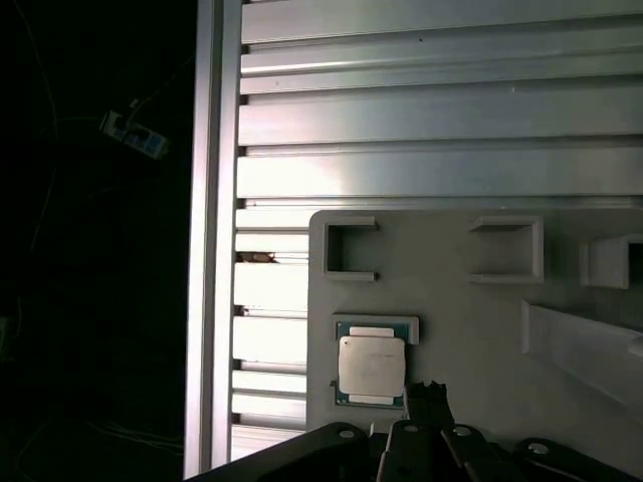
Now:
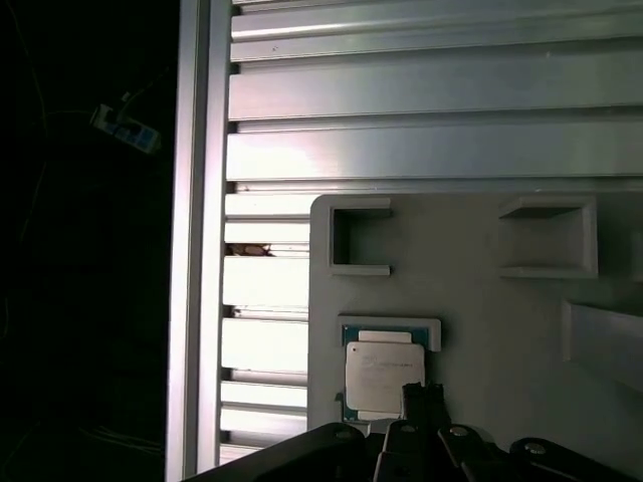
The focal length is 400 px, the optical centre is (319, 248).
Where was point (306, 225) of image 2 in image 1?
[306, 236]
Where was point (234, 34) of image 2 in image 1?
[243, 70]
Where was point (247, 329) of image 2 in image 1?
[255, 326]
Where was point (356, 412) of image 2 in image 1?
[347, 395]
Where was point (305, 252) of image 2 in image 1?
[305, 259]
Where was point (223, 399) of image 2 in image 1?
[234, 386]
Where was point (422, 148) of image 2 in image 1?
[405, 170]
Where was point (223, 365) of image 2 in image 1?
[234, 356]
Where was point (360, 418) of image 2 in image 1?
[351, 400]
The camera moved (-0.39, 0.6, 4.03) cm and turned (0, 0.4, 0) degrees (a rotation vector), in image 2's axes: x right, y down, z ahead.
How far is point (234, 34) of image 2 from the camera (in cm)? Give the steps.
Match in image 1: (243, 70)
Lens distortion: small
With the camera's turn undone = (243, 70) rotated by (0, -0.4, 0) degrees = (240, 70)
Shift in y = 70 - 34 = 36 px
Pixels from centre = 70 - 248 = -178 px
Depth = (focal length * move down - pixels from centre * move ahead) / shift = (400 * 0.6 - (-178) * 4.03) / 36 = (240 - (-717.34)) / 36 = 957.34 / 36 = 26.6 cm
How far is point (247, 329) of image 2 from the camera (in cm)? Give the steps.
Match in image 1: (255, 326)
Lens distortion: small
With the camera's turn undone = (255, 326) rotated by (0, -0.4, 0) degrees = (252, 326)
Shift in x = 252 - 247 = 5 px, too small to triangulate
Estimated depth: about 25.5 cm
